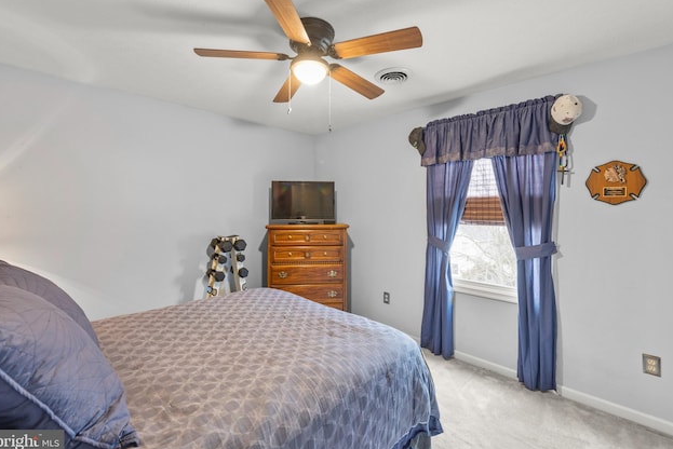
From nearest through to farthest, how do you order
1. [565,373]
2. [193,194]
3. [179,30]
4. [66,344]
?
1. [66,344]
2. [179,30]
3. [565,373]
4. [193,194]

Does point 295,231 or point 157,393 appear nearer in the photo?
point 157,393

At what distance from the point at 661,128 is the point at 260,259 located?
3.63 m

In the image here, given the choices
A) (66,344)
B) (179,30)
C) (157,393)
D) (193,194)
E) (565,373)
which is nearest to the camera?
(66,344)

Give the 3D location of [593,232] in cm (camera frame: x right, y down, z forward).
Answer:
(181, 6, 224)

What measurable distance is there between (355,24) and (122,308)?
2959 millimetres

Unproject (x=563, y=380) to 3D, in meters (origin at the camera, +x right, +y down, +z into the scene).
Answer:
(1.69, 1.16, 2.37)

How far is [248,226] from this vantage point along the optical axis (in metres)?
3.71

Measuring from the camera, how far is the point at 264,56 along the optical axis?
1691mm

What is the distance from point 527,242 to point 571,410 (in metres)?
1.19

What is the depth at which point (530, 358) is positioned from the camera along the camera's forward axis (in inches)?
95.4

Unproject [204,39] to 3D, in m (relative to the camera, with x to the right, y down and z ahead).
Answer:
(-0.81, -1.14, 1.94)

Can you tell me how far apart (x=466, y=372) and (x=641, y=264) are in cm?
148

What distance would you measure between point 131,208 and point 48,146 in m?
0.74

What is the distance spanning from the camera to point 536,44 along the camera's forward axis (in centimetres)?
199

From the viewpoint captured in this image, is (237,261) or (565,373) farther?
(237,261)

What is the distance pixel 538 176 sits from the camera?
2431 millimetres

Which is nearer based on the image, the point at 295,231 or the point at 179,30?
the point at 179,30

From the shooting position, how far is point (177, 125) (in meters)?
3.12

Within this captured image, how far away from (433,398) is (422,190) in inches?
79.3

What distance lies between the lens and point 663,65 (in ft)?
6.55

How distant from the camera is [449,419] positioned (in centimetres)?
211

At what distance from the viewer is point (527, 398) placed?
233 centimetres
